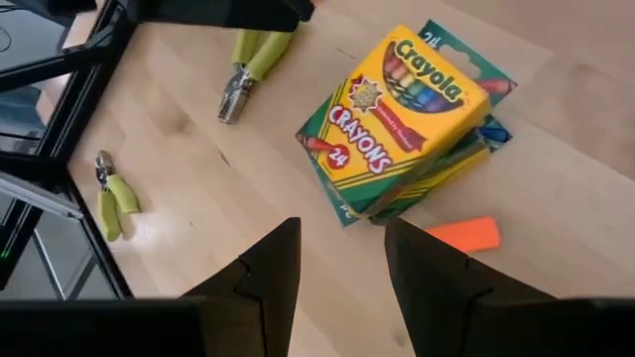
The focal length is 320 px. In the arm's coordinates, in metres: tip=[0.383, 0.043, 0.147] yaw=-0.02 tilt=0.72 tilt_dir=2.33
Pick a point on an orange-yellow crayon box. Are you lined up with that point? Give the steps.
Orange-yellow crayon box: pixel (407, 104)
Where the gripper would land if lowered straight down: (438, 223)
Gap right in the image ~ 0.001 m
Gap up in the image ~ 0.068 m
Image right, in the arm's axes = (cos(yaw), sin(yaw)) = (cos(-0.02), sin(-0.02)) = (1.000, -0.020)
Image up, in the arm's axes = (-sin(yaw), cos(yaw)) = (0.020, 1.000)
Move = gap right * image right + gap up * image up = 0.001 * (1.000, -0.020) + 0.068 * (0.020, 1.000) = (0.002, 0.068) m
New position = tip + move = (0.383, 0.043) + (0.002, 0.068) = (0.385, 0.111) m
Distance to move = sqrt(0.002**2 + 0.068**2) = 0.068 m
Lined up (within 0.02 m)? 0.068 >= 0.02, so no
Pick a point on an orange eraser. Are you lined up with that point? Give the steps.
Orange eraser: pixel (470, 236)
Where the gripper would land if lowered straight down: (438, 223)
Gap right in the image ~ 0.023 m
Gap up in the image ~ -0.009 m
Image right, in the arm's axes = (cos(yaw), sin(yaw)) = (cos(-0.02), sin(-0.02)) = (1.000, -0.020)
Image up, in the arm's axes = (-sin(yaw), cos(yaw)) = (0.020, 1.000)
Move = gap right * image right + gap up * image up = 0.023 * (1.000, -0.020) + (-0.009) * (0.020, 1.000) = (0.023, -0.009) m
New position = tip + move = (0.383, 0.043) + (0.023, -0.009) = (0.406, 0.034) m
Distance to move = sqrt(0.023**2 + (-0.009)**2) = 0.025 m
Lined up (within 0.02 m)? 0.025 >= 0.02, so no
